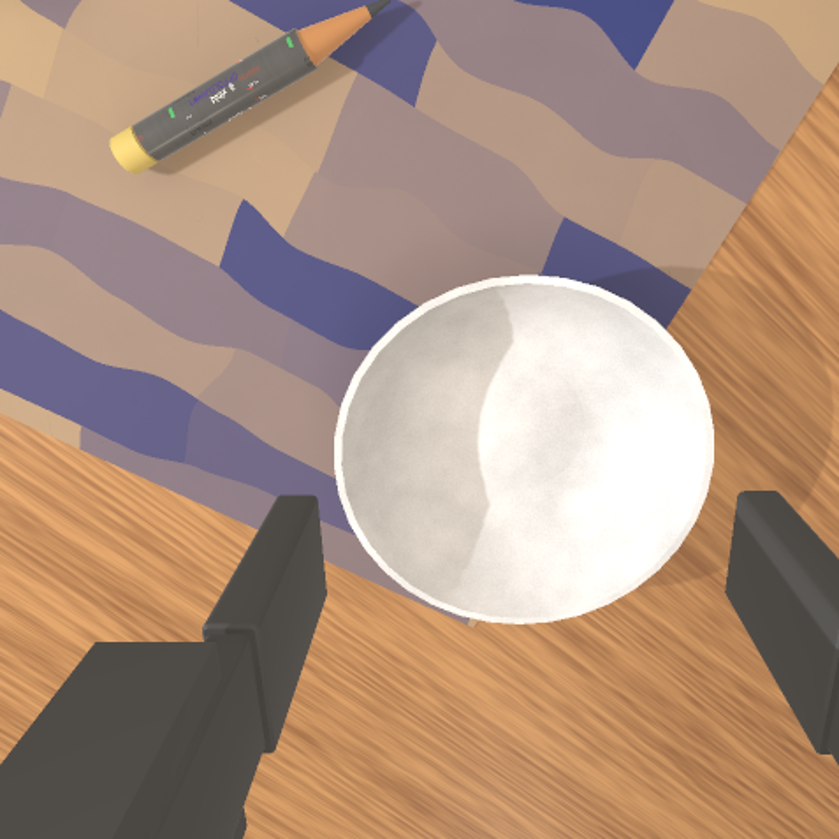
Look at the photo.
side offset from the fingertips to the marker near <236, 90> = left: 100 mm
range to the bowl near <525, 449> from gripper tips = 165 mm
vertical error from the gripper's centerline to the marker near <236, 90>, wrist view = up: 101 mm
gripper line-up move for pixel <104, 310> = left: 171 mm, up: 15 mm
fingertips to pixel <9, 442> along approach axis = 160 mm
claw alignment to pixel <590, 71> = right: 33 mm, up: 109 mm
pixel <9, 442> lateral side vs the fingertips = left
